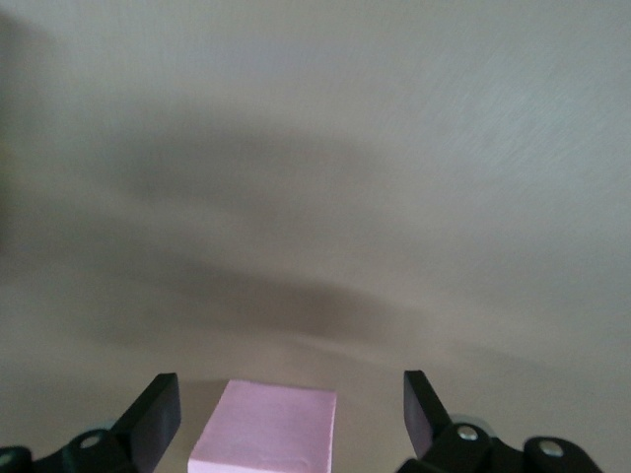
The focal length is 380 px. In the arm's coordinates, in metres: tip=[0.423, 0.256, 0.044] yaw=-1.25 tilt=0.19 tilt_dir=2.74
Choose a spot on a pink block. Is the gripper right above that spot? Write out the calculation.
Pink block: at (264, 429)
Going straight down, the gripper lands at: (307, 325)
Gap right in the image: about -0.019 m
Gap up in the image: about -0.044 m
Image right, in the arm's axes = (cos(yaw), sin(yaw)) = (cos(-1.25), sin(-1.25)) = (0.315, -0.949)
Image up, in the arm's axes = (-sin(yaw), cos(yaw)) = (0.949, 0.315)
Move = gap right * image right + gap up * image up = -0.019 * (0.315, -0.949) + (-0.044) * (0.949, 0.315) = (-0.048, 0.004) m
Target = tip + move = (0.423, 0.256) + (-0.048, 0.004) = (0.375, 0.260) m
Distance to move = sqrt((-0.048)^2 + 0.004^2) = 0.048 m
Lined up (within 0.02 m)? 0.048 >= 0.02, so no
